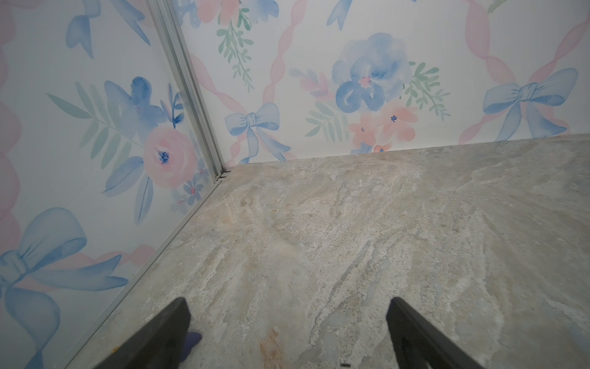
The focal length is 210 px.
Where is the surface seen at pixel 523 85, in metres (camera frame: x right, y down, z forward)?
(0.454, -0.187, 0.403)

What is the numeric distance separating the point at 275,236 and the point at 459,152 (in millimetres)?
397

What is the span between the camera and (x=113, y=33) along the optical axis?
1.108ft

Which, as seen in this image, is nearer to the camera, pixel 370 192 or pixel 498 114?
pixel 370 192

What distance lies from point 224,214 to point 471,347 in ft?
1.112

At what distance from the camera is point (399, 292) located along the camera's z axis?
0.665 feet

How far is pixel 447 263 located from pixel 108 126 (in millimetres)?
492

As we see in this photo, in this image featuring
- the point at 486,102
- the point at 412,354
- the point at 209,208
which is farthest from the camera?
the point at 486,102

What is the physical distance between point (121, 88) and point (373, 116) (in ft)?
1.600

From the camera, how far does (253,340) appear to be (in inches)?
7.48

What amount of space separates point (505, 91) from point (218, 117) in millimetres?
624

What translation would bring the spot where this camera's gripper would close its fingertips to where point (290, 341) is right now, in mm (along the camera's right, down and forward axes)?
(1, 76, 90)

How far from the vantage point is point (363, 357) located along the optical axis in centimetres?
16.5

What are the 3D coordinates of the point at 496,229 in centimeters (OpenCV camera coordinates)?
(24.6, 4.5, 24.6)

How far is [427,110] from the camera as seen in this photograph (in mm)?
448

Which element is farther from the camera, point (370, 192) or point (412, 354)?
point (370, 192)

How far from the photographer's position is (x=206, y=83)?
49.9 cm

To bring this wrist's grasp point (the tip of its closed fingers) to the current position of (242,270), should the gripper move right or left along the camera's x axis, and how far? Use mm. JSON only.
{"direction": "left", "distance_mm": 60}

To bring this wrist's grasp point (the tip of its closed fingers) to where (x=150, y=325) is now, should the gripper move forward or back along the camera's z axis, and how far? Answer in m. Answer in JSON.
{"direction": "back", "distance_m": 0.020}

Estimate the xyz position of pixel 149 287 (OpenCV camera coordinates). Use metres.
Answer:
(-0.177, 0.115, 0.260)

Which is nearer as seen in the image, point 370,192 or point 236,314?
point 236,314

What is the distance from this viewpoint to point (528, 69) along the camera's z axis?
0.391 m

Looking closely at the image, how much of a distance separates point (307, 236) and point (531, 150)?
1.431 feet

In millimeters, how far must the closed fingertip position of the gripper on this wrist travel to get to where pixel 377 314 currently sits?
138

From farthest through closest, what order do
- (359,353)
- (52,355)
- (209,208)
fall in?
(209,208) → (52,355) → (359,353)

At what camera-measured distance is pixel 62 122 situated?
0.875 ft

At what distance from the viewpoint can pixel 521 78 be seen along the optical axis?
1.307 ft
